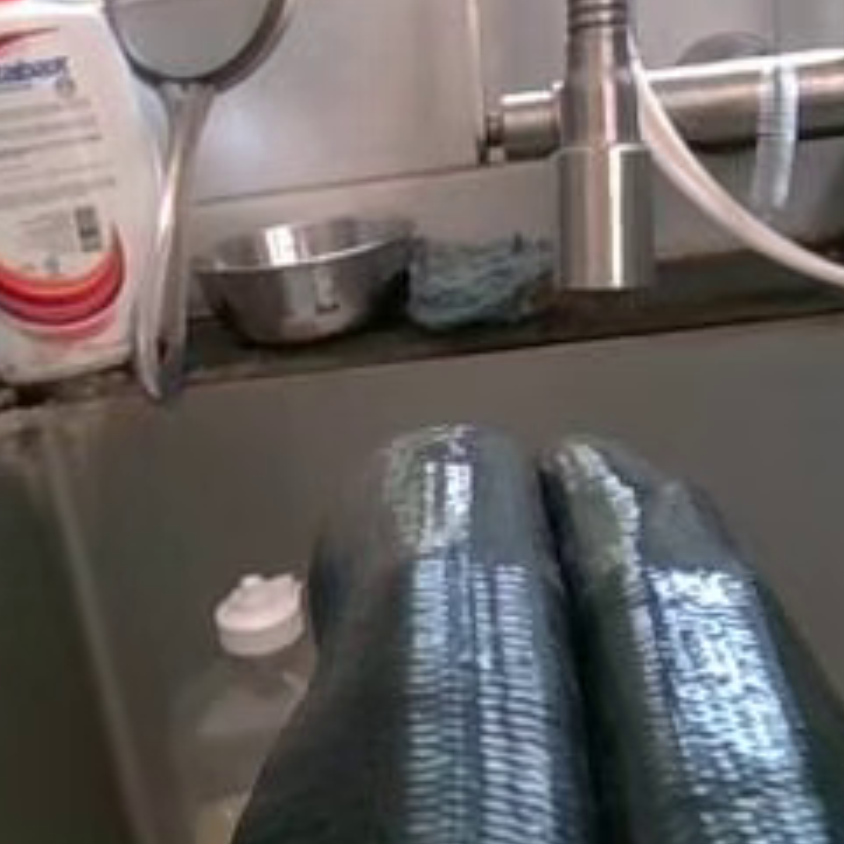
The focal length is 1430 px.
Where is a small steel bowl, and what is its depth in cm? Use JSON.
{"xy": [299, 281], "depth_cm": 50.4}
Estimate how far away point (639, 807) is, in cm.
6.3
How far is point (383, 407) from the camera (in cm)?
50.9
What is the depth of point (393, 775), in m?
0.062
